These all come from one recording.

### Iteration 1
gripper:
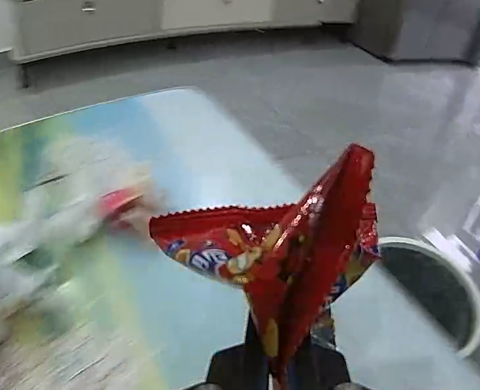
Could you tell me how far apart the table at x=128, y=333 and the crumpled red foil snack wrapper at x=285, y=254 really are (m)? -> Looks like 0.21 meters.
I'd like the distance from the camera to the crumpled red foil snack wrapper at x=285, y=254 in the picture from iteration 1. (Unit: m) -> I'd estimate 0.09 meters.
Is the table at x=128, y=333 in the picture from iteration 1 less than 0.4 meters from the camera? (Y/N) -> Y

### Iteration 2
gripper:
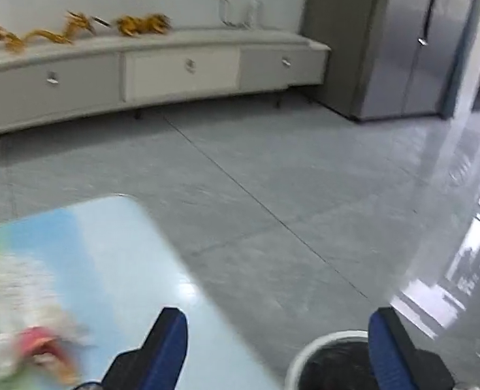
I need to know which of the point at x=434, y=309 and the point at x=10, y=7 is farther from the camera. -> I think the point at x=10, y=7.

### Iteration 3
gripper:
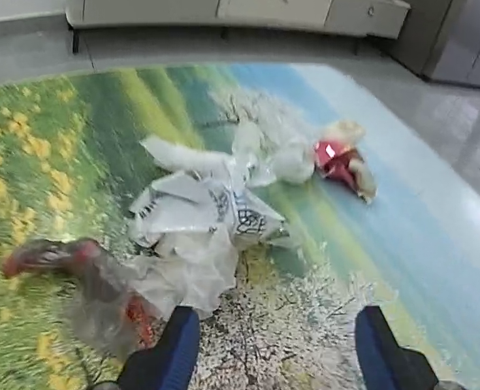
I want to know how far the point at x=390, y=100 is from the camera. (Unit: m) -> The depth is 1.73 meters.
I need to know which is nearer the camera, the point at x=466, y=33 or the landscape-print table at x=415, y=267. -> The landscape-print table at x=415, y=267 is closer.
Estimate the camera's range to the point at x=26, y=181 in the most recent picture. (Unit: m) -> The depth is 0.27 meters.
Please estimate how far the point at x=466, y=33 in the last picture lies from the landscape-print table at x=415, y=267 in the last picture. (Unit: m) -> That's roughly 2.22 meters.

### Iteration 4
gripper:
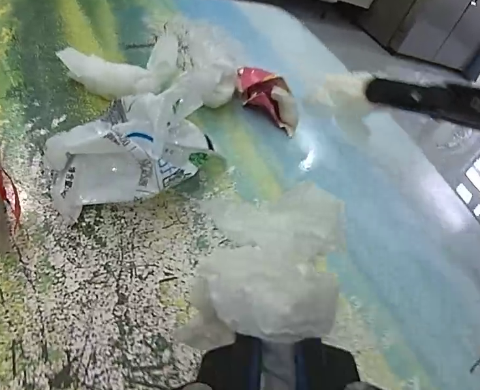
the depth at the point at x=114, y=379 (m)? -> Looks like 0.15 meters.
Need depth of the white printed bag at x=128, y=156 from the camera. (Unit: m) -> Around 0.20 meters.
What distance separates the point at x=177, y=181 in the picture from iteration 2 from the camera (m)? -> 1.46 meters from the camera.
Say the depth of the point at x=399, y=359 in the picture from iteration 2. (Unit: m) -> Estimated at 0.09 meters.
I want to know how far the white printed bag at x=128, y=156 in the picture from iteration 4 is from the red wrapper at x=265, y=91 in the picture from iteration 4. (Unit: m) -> It comes to 0.14 meters.
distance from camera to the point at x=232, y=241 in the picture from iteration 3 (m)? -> Maybe 0.22 meters.
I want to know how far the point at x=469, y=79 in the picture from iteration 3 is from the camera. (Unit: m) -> Estimated at 2.21 meters.
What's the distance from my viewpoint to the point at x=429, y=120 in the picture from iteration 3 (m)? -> Roughly 1.67 meters.
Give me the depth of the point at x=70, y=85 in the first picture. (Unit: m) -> I'd estimate 1.51 meters.
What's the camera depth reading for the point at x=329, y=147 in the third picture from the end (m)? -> Its depth is about 1.85 meters.
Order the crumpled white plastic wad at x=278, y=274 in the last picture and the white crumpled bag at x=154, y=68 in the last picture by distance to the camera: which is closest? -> The crumpled white plastic wad is in front.
